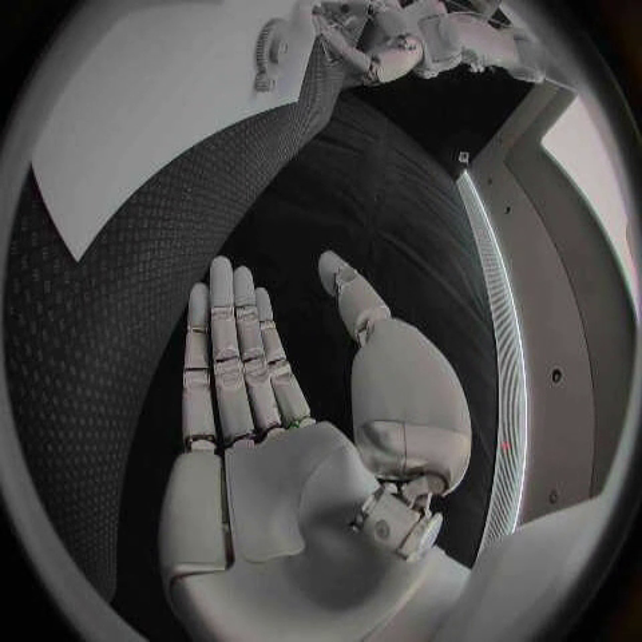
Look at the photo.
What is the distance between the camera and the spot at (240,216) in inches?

11.0 inches

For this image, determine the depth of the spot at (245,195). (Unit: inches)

10.4 inches

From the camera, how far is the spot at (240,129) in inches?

6.3 inches

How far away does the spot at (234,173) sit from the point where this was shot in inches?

8.0 inches

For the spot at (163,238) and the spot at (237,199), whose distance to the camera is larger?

the spot at (237,199)

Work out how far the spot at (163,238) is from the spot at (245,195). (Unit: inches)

6.7 inches

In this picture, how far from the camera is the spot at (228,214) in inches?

9.4 inches

